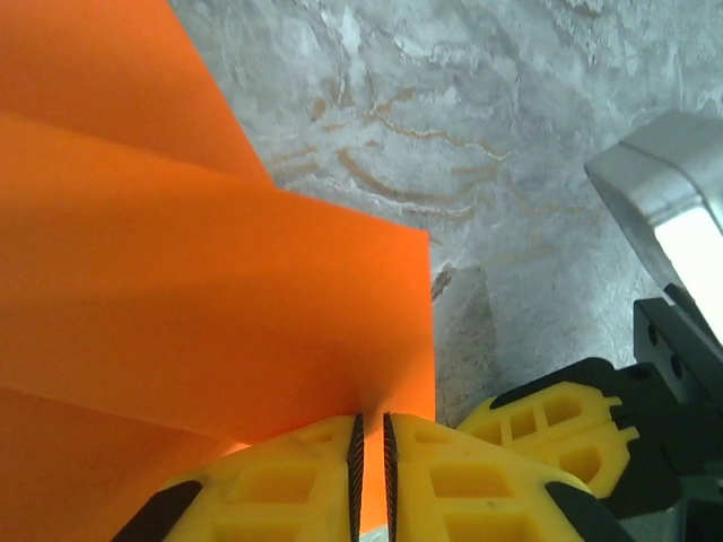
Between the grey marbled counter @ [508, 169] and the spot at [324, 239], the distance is 9.3 cm.
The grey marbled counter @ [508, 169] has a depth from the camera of 14.6 cm.
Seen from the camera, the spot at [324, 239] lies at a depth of 7.5 cm.
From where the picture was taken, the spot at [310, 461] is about 7.0 cm away.
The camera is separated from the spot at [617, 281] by 21.3 cm.
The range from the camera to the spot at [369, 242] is 8.1 cm.
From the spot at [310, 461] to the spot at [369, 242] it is 3.8 cm.
